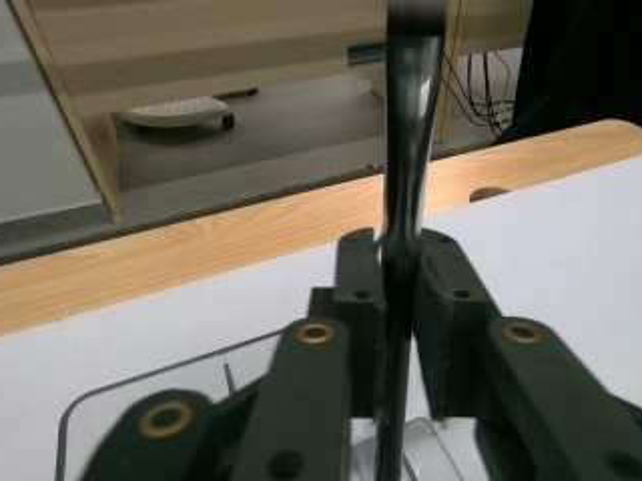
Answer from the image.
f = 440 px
Along the camera's viewing axis, the point at column 77, row 165 is 1.25 meters out.
In this image, the depth of the thin dark metal utensil handle at column 406, row 151 is roughly 0.08 meters.
Looking through the camera, the point at column 546, row 301 is about 0.27 meters away.
distance from the thin dark metal utensil handle at column 406, row 151 to the point at column 263, row 229 is roughly 0.29 meters
From where the picture was taken, the point at column 163, row 193 is about 1.48 meters away.
In camera coordinates, the point at column 370, row 61 has a depth of 1.39 meters.
Measured from the camera, the point at column 23, row 215 is 1.28 meters away.
